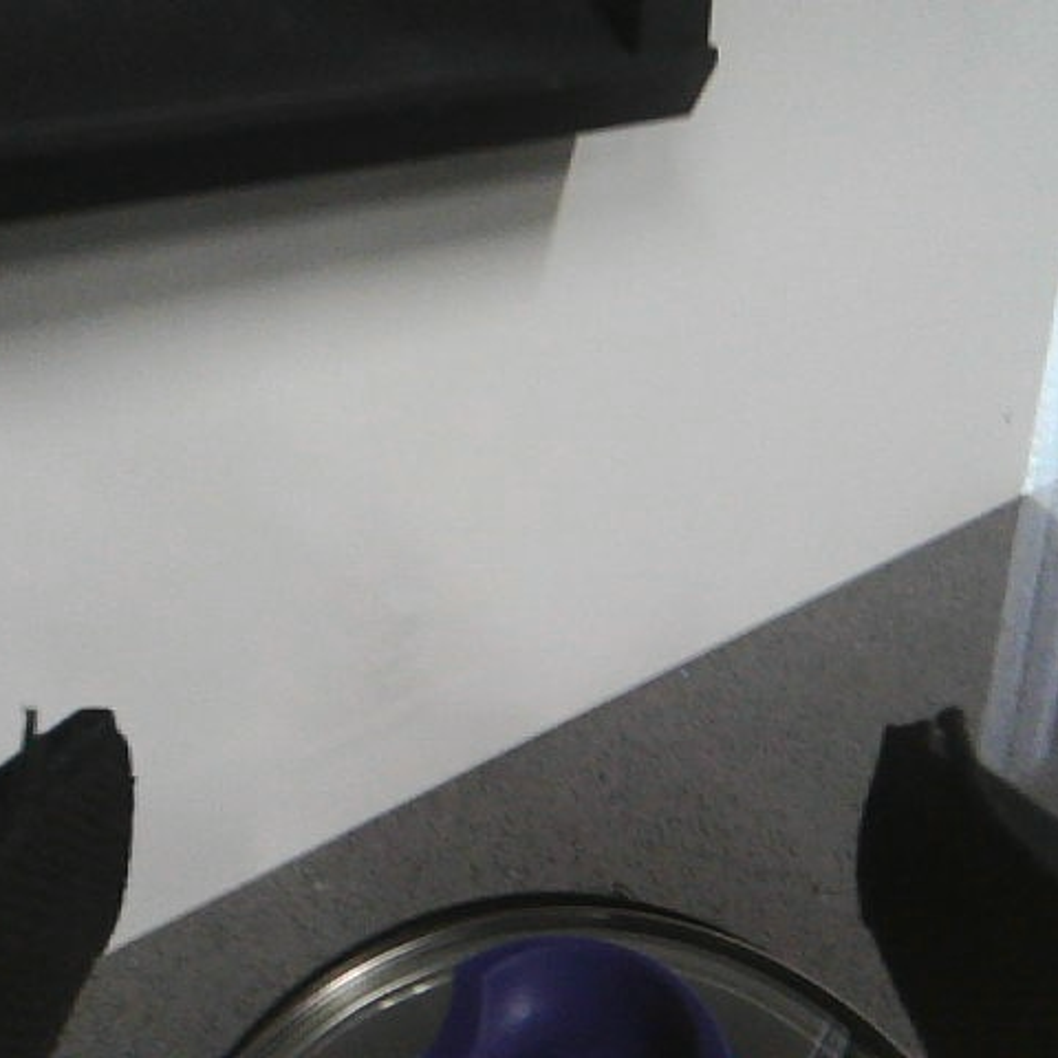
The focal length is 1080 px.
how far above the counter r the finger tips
The tips are 29.6 centimetres up.
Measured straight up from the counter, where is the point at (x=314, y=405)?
It's 20.3 centimetres up.
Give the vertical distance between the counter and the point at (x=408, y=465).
Its height is 16.5 centimetres.
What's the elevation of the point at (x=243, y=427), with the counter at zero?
It's 20.2 centimetres up.
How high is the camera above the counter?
It's 38.2 centimetres up.
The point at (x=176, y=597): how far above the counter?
It's 14.3 centimetres up.
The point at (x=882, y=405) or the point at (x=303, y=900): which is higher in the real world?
It's the point at (x=882, y=405).
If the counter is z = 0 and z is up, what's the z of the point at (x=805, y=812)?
It's 0.0 centimetres up.
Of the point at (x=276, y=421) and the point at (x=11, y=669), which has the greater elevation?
It's the point at (x=276, y=421).
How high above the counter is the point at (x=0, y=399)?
It's 23.5 centimetres up.
